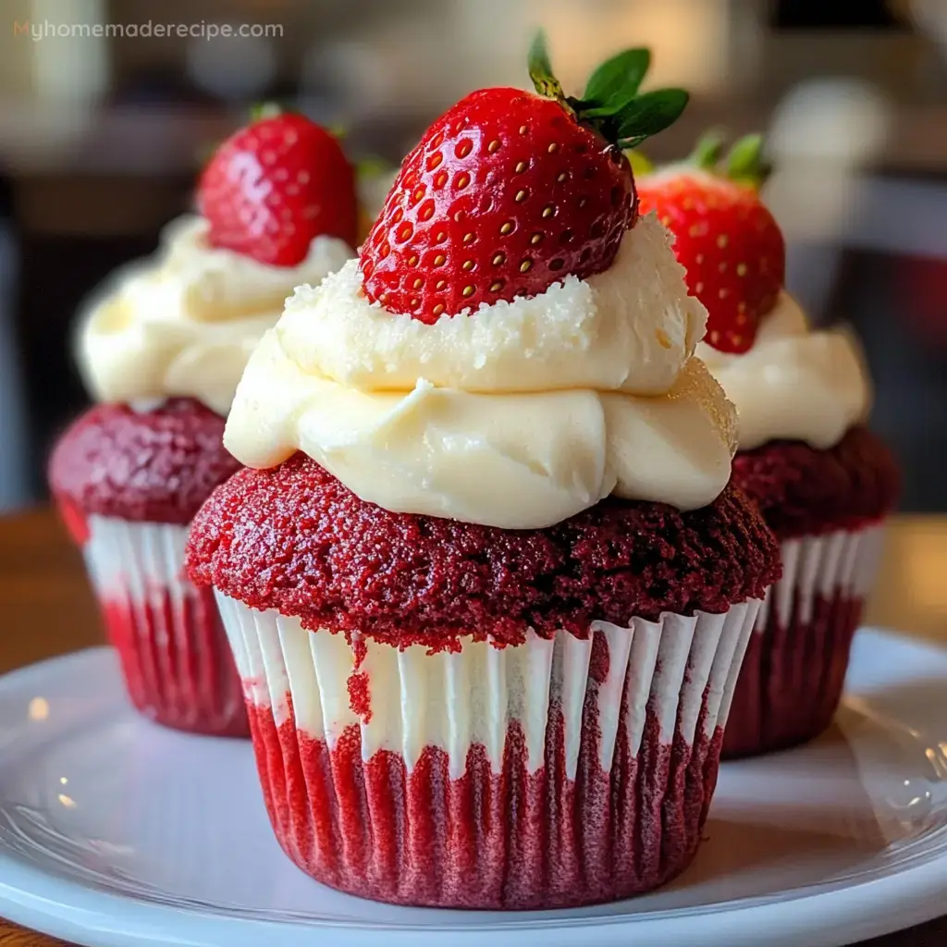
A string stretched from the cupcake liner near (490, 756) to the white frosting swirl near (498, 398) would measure 4.7 cm.
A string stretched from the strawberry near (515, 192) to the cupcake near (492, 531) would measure 4.2 cm.
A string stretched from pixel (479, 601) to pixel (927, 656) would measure 14.5 cm.
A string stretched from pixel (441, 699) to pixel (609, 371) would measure 4.8 cm.
